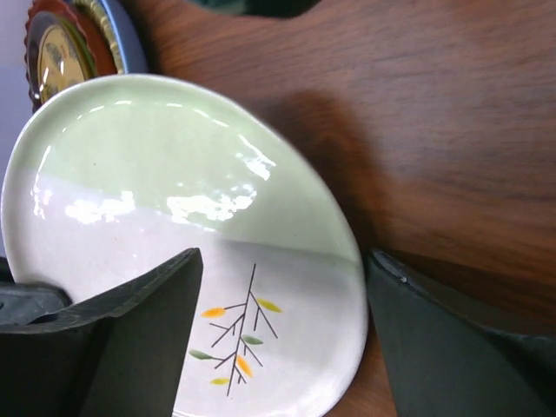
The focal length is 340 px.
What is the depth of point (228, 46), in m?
0.193
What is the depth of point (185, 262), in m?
0.127
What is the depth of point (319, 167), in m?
0.163
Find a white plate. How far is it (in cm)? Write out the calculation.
Location: (134, 169)
Endpoints: (36, 114), (350, 380)
Size in pixels = √((350 - 36)² + (380 - 114)²) = 412 px
Actual size ≈ 19.7 cm
Depth = focal length × actual size / size in pixels = 340 × 19.7 / 412 = 16.3 cm
